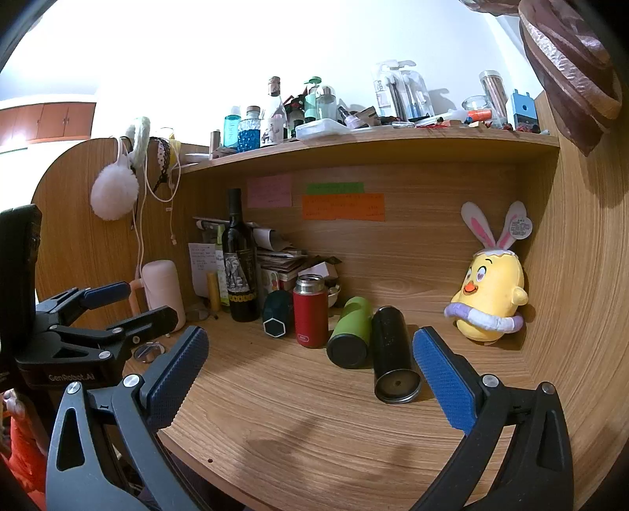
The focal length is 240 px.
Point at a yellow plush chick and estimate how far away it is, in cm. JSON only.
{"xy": [492, 288], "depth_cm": 32.7}
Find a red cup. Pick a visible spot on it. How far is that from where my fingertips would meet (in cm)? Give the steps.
Where the fingertips would meet: pixel (312, 328), depth: about 12.9 cm
Red cup: pixel (309, 293), depth: about 40.4 cm
Forward = object depth - fingertip depth = 40.4 - 12.9 = 27.5 cm
Right of the fingertips: about -0.3 cm
Down from the fingertips: about 1.8 cm
Straight-line distance = sqrt(forward^2 + right^2 + down^2) = sqrt(27.5^2 + (-0.3)^2 + 1.8^2) = 27.6 cm
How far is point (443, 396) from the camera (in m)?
0.074
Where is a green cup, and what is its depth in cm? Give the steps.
Position in the image: (348, 344)
Edge pixels: (333, 330), (370, 334)
Size in pixels = sqrt((370 - 333)^2 + (334 - 330)^2) = 37 px
Real size: about 5.8 cm
Distance from the camera = focal length * real size / size in pixels = 240 * 5.8 / 37 = 37.6 cm
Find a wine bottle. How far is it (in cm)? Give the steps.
Position in the image: (239, 258)
Edge pixels: (223, 256), (254, 253)
Size in pixels = sqrt((254 - 223)^2 + (256 - 253)^2) = 31 px
Real size: about 6.6 cm
Distance from the camera = focal length * real size / size in pixels = 240 * 6.6 / 31 = 51.1 cm
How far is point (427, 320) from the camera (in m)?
0.487
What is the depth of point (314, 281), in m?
0.411
